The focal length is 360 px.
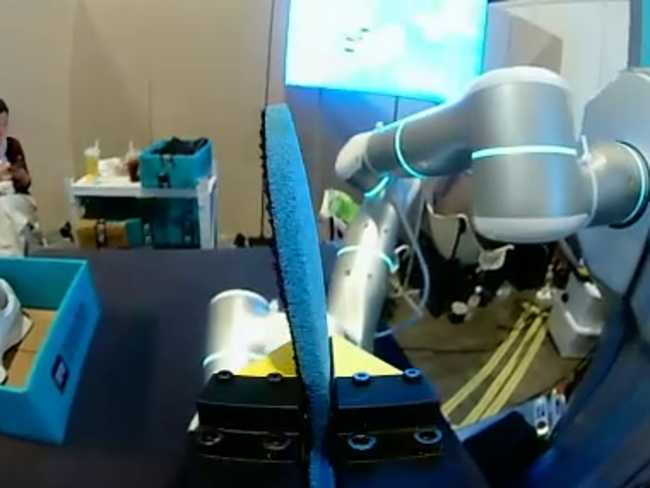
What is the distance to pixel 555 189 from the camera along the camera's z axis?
0.303 meters

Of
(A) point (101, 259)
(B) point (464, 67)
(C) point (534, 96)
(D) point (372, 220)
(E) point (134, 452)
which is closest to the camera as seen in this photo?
(C) point (534, 96)

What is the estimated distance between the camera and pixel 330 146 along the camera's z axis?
219.8 centimetres

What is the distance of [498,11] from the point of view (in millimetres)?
1856

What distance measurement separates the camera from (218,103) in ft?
6.883

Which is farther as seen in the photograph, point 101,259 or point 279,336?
point 101,259

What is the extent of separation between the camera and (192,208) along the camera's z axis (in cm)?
174.7

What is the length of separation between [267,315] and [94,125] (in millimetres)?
2391

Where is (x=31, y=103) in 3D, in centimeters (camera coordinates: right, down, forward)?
(-201.1, -87.7, 172.0)

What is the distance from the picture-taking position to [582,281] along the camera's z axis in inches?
62.63

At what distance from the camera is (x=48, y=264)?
0.618 m

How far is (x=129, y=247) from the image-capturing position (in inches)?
67.90

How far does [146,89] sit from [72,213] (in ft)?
3.168

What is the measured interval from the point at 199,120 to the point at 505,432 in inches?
91.00

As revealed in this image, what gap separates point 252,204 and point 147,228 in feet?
2.673

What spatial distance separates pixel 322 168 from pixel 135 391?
189.8 cm

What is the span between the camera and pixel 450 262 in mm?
2075

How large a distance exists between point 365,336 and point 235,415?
470 millimetres

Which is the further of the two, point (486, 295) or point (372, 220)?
point (486, 295)

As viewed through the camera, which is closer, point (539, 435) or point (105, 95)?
point (539, 435)

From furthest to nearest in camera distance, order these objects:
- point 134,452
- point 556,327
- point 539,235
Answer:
point 556,327 > point 134,452 > point 539,235

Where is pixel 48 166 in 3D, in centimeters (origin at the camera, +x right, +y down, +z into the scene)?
(-200.7, -48.8, 202.1)

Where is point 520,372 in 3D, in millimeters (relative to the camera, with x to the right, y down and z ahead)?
(1032, 713, 1645)
